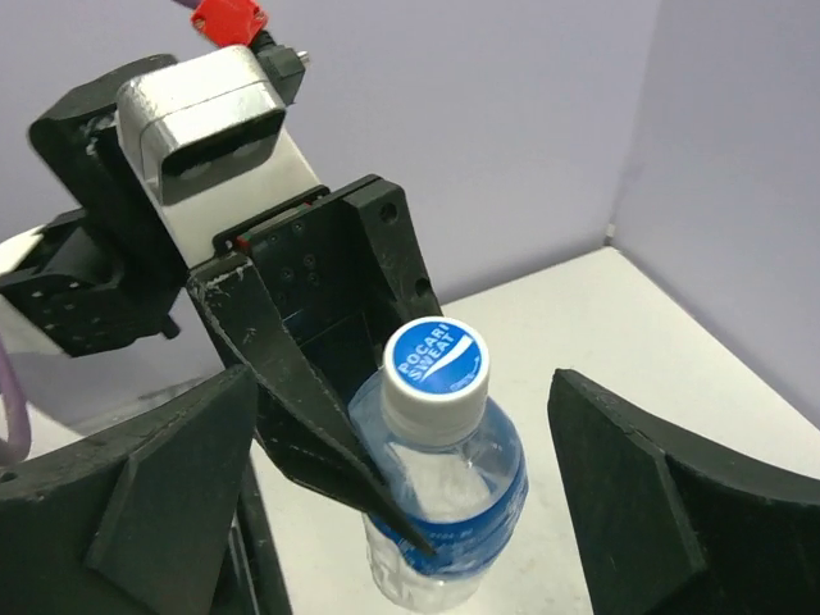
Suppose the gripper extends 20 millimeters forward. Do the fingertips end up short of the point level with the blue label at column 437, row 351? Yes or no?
no
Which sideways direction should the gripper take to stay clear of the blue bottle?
left
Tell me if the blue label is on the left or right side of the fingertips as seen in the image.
right
